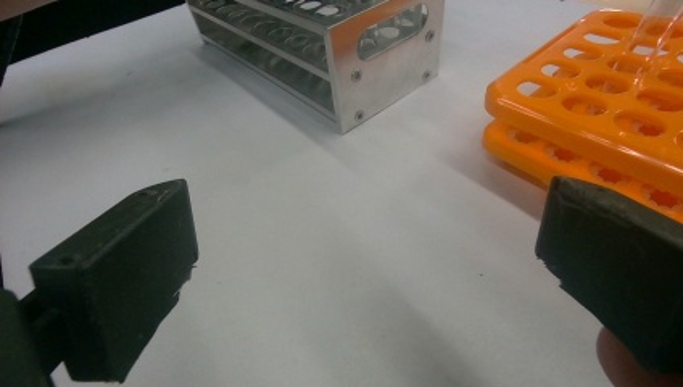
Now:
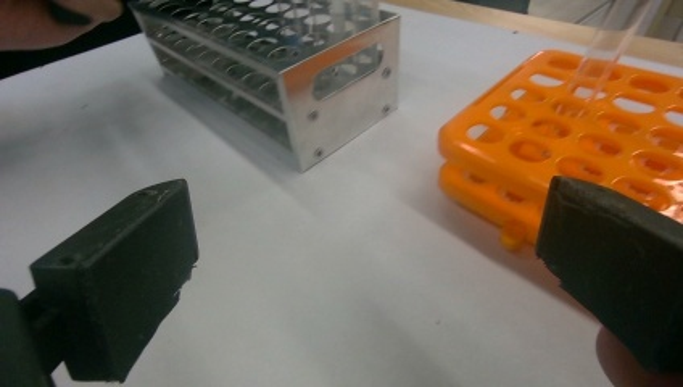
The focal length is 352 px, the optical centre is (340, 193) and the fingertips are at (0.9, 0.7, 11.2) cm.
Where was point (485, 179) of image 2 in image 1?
[534, 137]
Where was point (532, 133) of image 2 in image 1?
[586, 88]
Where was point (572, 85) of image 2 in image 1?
[631, 43]
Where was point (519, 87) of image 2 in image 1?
[572, 46]
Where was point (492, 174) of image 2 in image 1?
[542, 131]
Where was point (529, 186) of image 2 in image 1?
[581, 141]
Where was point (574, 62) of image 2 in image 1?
[632, 20]
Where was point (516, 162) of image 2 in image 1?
[568, 117]
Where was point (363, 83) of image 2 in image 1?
[406, 45]
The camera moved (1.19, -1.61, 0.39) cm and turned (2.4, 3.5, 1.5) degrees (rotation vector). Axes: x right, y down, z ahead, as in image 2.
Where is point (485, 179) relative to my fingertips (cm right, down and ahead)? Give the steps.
Same point in image 1: (534, 137)
Lens distortion: small
Corrected for the turn = (534, 137) rotated by (-2.4, -3.5, -1.5) degrees = (505, 149)
Disparity in y = 149 - 179 = -30 px
Pixels from centre = 149 - 193 = -44 px
Depth = (focal length × move down - pixels from centre × move ahead) / disparity = (352 × (-1.61) - (-44) × 0.39) / (-30) = (-566.72 - (-17.16)) / (-30) = -549.56 / (-30) = 18.3 cm
Right of the camera = (x - centre x) × depth / focal length = (485 - 340) × 18.3 / 352 = 7.5 cm
Down from the camera = (y - centre y) × depth / focal length = (179 - 193) × 18.3 / 352 = -0.7 cm
Offset = (right, down, depth) - fingertips = (7.5, -0.7, 18.3) - (0.9, 0.7, 11.2) = (6.6, -1.4, 7.1) cm
Would the fingertips close on that exact spot? no
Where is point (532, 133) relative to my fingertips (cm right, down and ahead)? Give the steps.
Same point in image 1: (586, 88)
Lens distortion: small
Corrected for the turn = (586, 88) rotated by (-2.4, -3.5, -1.5) degrees = (550, 102)
Disparity in y = 102 - 133 = -31 px
Pixels from centre = 102 - 193 = -91 px
Depth = (focal length × move down - pixels from centre × move ahead) / disparity = (352 × (-1.61) - (-91) × 0.39) / (-31) = (-566.72 - (-35.49)) / (-31) = -531.23 / (-31) = 17.1 cm
Right of the camera = (x - centre x) × depth / focal length = (532 - 340) × 17.1 / 352 = 9.3 cm
Down from the camera = (y - centre y) × depth / focal length = (133 - 193) × 17.1 / 352 = -2.9 cm
Offset = (right, down, depth) - fingertips = (9.3, -2.9, 17.1) - (0.9, 0.7, 11.2) = (8.4, -3.6, 5.9) cm
Would the fingertips close on that exact spot? no
